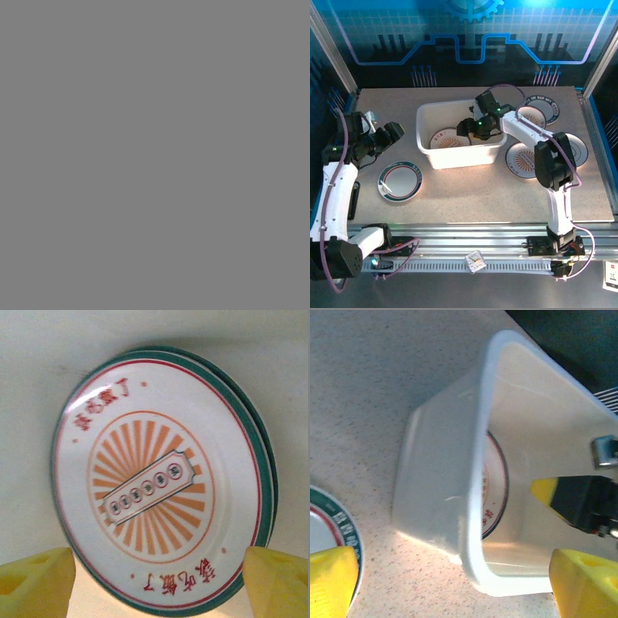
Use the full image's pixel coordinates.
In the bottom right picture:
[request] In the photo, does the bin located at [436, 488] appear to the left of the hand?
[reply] Yes.
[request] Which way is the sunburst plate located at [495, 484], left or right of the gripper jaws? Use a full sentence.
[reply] Aligning the TCP with the sunburst plate located at [495, 484] requires a shift to the right.
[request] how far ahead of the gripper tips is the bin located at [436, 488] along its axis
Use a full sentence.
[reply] The approach depth from the fingertips to the bin located at [436, 488] is about 138 mm.
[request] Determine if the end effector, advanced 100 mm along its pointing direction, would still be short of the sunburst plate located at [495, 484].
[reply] Yes.
